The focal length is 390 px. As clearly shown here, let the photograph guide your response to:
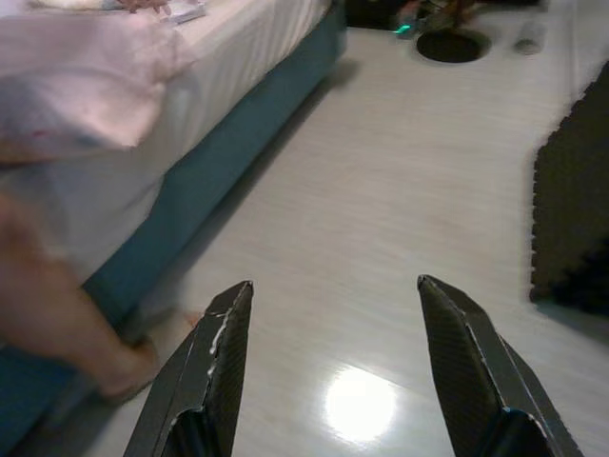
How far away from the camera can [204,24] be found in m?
0.87

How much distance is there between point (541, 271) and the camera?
85.3 centimetres

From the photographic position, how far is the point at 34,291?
1.724ft

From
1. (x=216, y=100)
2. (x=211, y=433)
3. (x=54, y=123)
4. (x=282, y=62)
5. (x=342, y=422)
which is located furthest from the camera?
(x=282, y=62)

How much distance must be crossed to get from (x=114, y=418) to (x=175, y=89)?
2.144ft

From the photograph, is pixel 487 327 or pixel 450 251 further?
pixel 450 251

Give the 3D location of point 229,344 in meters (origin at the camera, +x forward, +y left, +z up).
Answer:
(0.085, 0.017, -0.025)

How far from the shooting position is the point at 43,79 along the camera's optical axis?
51.3 centimetres

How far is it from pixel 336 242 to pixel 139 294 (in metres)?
0.47

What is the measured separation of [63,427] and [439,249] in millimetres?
892

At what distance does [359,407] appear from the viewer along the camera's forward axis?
0.72 meters

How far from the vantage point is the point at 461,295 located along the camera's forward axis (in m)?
0.10

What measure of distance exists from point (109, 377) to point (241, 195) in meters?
0.59

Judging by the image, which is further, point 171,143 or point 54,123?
point 171,143

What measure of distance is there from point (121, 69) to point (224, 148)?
1.153ft

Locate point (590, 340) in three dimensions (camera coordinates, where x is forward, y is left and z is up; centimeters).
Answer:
(81.1, -59.0, -23.7)

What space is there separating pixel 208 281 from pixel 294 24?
742 mm

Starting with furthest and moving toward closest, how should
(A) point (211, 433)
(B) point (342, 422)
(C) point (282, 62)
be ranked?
(C) point (282, 62), (B) point (342, 422), (A) point (211, 433)

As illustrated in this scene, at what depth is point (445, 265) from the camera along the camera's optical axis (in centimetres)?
92.6

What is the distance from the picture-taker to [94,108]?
0.53m

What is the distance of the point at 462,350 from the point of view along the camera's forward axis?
8.3cm

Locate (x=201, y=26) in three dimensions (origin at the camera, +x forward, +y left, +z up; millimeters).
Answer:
(865, 240, 449)

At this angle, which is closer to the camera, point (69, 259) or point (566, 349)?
point (69, 259)
